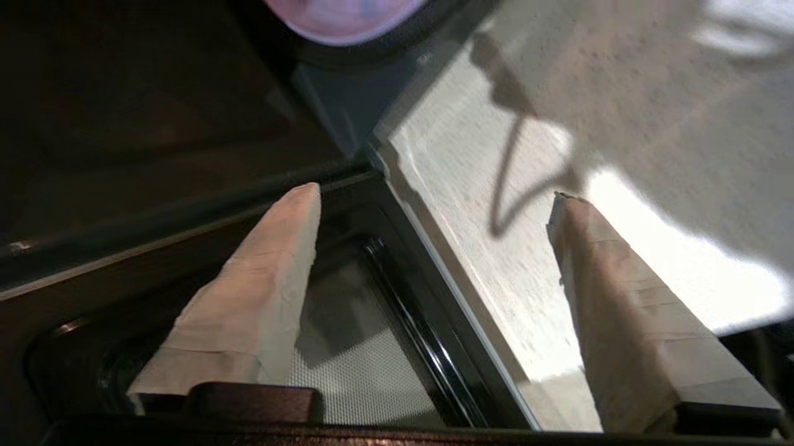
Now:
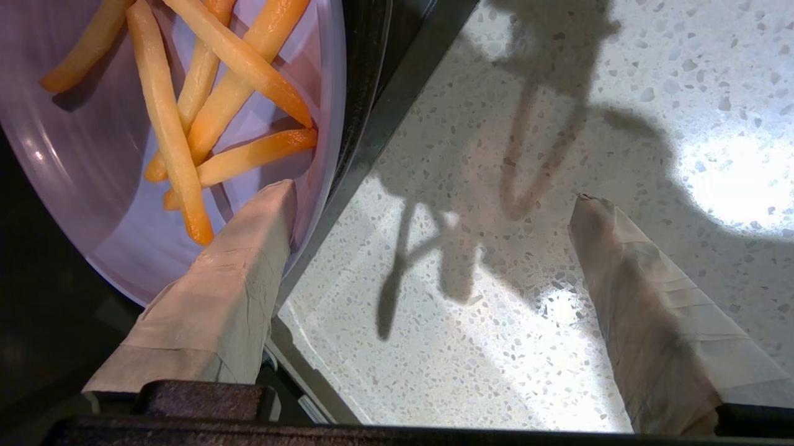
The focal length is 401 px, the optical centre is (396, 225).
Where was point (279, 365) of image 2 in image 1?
[374, 178]
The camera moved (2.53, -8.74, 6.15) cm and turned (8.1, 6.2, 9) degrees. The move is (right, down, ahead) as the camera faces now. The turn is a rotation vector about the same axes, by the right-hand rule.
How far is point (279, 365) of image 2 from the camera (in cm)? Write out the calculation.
Same point in image 1: (374, 178)
Lens distortion: small
With the camera's turn undone = (374, 178) rotated by (-8.1, -6.2, -9) degrees = (328, 242)
Disparity in y = 242 − 365 = -123 px
Pixels from centre = 242 − 225 = 17 px
Depth = (focal length × move down − pixels from centre × move ahead) ÷ disparity = (401 × (-8.74) − 17 × 6.15) ÷ (-123) = (-3504.74 − 104.55) ÷ (-123) = -3609.29 ÷ (-123) = 29.3 cm
